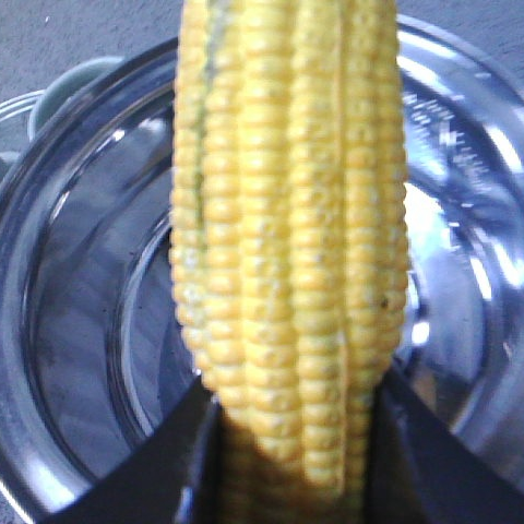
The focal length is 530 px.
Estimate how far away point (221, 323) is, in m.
0.085
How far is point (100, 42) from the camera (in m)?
0.488
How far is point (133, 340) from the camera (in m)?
0.283
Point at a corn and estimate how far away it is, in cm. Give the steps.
Pixel: (289, 250)
Edge pixels: (171, 261), (406, 261)
Size in the image = 406 − 171 = 235 px
Real size ≈ 4.0 cm
Distance = focal length × real size / size in the image = 530 × 4.0 / 235 = 9.0 cm
